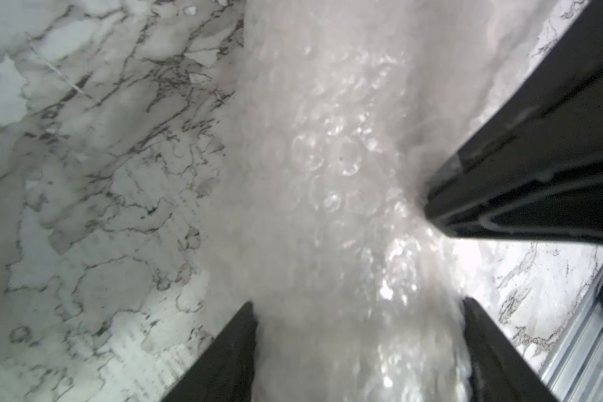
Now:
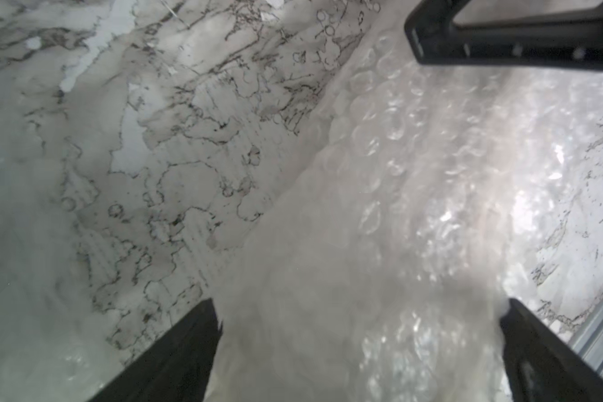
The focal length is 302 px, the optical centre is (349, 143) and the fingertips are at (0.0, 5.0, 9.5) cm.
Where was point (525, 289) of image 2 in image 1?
[495, 314]
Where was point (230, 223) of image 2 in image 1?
[169, 320]
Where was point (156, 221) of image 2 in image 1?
[75, 335]
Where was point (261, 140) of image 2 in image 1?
[200, 219]
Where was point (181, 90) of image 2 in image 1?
[94, 178]
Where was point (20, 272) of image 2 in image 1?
out of view
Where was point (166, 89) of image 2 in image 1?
[76, 180]
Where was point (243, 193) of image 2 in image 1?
[183, 283]
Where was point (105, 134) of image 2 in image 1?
out of view
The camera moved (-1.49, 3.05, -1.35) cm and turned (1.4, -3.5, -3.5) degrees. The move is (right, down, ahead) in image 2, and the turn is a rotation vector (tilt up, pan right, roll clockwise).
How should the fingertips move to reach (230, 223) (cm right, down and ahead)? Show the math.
In image 1: (169, 320)
Lens distortion: small
Corrected for the turn = (169, 320) rotated by (-1.4, 3.5, 3.5) degrees = (181, 313)
Shift in y = 313 - 223 = 90 px
Pixels from centre = 313 - 143 = 170 px
Depth = (focal length * move down - pixels from centre * move ahead) / shift = (302 * 3.05 - 170 * (-1.35)) / 90 = (921.1 - (-229.5)) / 90 = 1150.6 / 90 = 12.8 cm
Right of the camera ≈ -5.0 cm
Down from the camera ≈ 3.2 cm
From the fingertips = (right, down, depth) - fingertips = (-5.0, 3.2, 12.8) - (0.0, 5.0, 9.5) = (-5.0, -1.8, 3.3) cm
Between the fingers? no
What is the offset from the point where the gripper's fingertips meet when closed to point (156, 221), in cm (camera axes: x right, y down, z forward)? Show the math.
In image 1: (75, 335)
Lens distortion: small
Corrected for the turn = (75, 335) rotated by (-1.4, 3.5, 3.5) degrees = (93, 319)
Shift in y = 319 - 221 = 98 px
Pixels from centre = 319 - 143 = 176 px
Depth = (focal length * move down - pixels from centre * move ahead) / shift = (302 * 3.05 - 176 * (-1.35)) / 98 = (921.1 - (-237.6)) / 98 = 1158.7 / 98 = 11.8 cm
Right of the camera ≈ -7.5 cm
Down from the camera ≈ 2.9 cm
From the fingertips = (right, down, depth) - fingertips = (-7.5, 2.9, 11.8) - (0.0, 5.0, 9.5) = (-7.5, -2.1, 2.3) cm
Between the fingers? no
